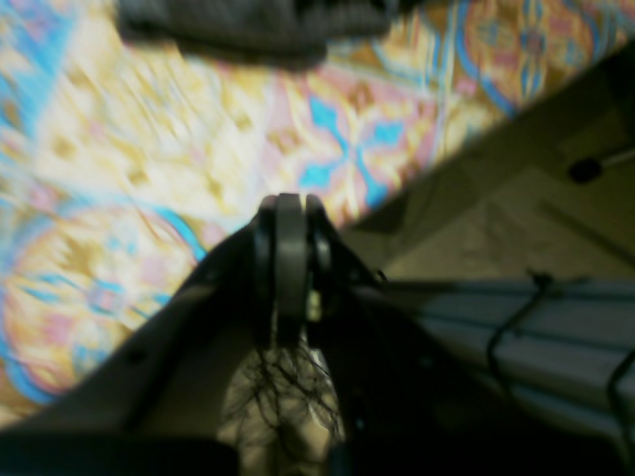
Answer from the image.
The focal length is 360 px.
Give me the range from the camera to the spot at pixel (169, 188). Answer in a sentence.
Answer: It's 160 millimeters away.
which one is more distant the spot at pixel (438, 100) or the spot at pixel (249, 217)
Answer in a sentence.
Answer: I think the spot at pixel (438, 100).
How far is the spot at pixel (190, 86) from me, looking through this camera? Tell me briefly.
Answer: About 169 millimeters from the camera.
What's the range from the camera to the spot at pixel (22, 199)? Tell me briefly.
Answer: Depth: 145 millimeters.
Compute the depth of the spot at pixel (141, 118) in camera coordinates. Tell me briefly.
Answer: 161 millimeters.
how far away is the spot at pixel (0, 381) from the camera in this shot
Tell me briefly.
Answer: Approximately 136 millimeters.
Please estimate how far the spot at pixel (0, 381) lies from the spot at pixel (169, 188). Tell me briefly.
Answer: Best guess: 105 millimeters.
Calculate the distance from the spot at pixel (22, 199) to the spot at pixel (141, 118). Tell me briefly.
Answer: 62 millimeters
